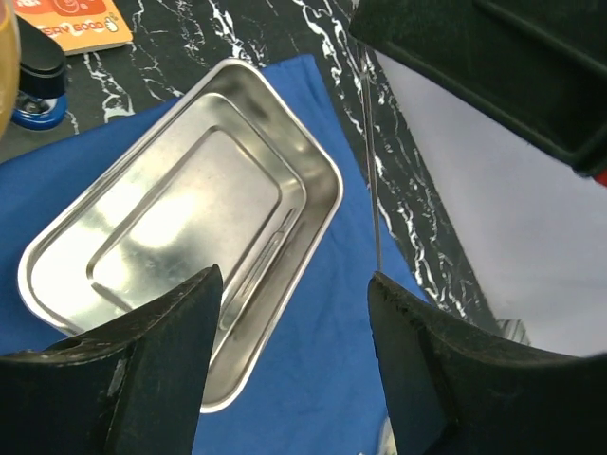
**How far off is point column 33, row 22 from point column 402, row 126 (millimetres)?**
443 millimeters

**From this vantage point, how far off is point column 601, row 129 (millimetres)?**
106 millimeters

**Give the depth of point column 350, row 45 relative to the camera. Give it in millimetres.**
488 millimeters

